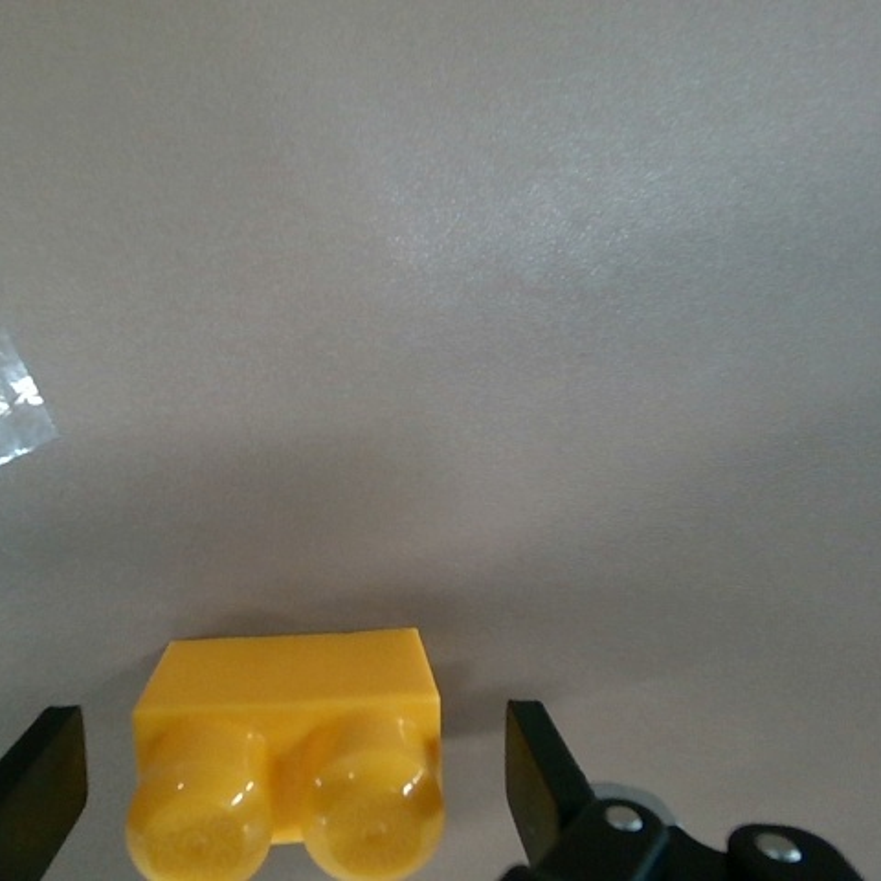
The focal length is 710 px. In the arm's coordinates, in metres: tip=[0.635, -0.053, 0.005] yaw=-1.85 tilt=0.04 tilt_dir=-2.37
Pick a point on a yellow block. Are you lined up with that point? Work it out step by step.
Yellow block: pixel (270, 738)
Going straight down, the gripper lands at: (298, 717)
Error right in the picture: about -0.005 m
Error up in the picture: about 0.006 m (as if seen from straight overhead; perspective puts the point's pixel below the landing spot)
Picture right, in the arm's axes = (cos(yaw), sin(yaw)) = (cos(-1.85), sin(-1.85)) = (-0.276, -0.961)
Picture up, in the arm's axes = (-sin(yaw), cos(yaw)) = (0.961, -0.276)
Move = error right * picture right + error up * picture up = -0.005 * (-0.276, -0.961) + 0.006 * (0.961, -0.276) = (0.007, 0.003) m
Target = tip + move = (0.635, -0.053) + (0.007, 0.003) = (0.642, -0.050) m
Length of the move = sqrt(0.007^2 + 0.003^2) = 0.008 m
Lined up (within 0.02 m)? 0.008 < 0.02, so yes
